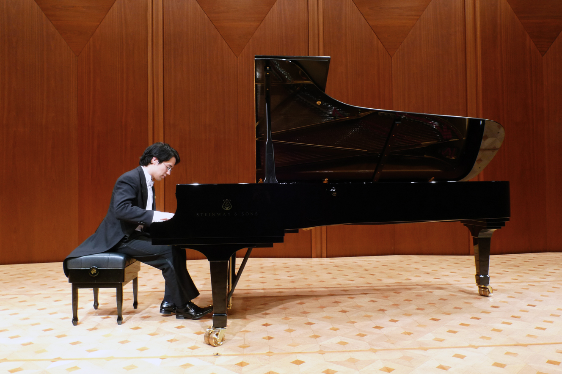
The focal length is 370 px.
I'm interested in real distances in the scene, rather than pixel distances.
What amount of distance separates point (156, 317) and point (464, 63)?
16.4 ft

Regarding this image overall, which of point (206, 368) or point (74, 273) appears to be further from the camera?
point (74, 273)

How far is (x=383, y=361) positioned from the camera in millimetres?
1877

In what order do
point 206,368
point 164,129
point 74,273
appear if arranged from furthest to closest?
1. point 164,129
2. point 74,273
3. point 206,368

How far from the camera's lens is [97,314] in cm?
266

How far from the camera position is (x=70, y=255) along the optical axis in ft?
7.74

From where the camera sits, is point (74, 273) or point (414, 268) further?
point (414, 268)

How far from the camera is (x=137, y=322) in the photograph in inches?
98.0

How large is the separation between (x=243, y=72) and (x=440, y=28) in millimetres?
2828

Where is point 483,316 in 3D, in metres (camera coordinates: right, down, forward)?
(1.40, 0.90, 2.56)

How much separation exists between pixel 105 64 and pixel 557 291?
5.70 meters

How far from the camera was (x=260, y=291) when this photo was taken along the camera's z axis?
3.33m

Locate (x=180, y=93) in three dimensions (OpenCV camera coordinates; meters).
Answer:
(-1.38, -1.28, 5.05)

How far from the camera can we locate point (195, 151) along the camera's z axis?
5070mm

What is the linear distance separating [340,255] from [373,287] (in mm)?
1702

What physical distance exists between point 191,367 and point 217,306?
36cm

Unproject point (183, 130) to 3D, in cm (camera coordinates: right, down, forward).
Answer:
(-133, -78, 505)

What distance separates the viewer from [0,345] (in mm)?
2117

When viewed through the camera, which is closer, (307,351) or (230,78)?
(307,351)

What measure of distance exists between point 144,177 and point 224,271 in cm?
104

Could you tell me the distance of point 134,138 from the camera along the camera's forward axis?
500 cm

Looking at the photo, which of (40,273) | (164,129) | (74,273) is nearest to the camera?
(74,273)

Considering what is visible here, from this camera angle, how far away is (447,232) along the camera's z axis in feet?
16.8
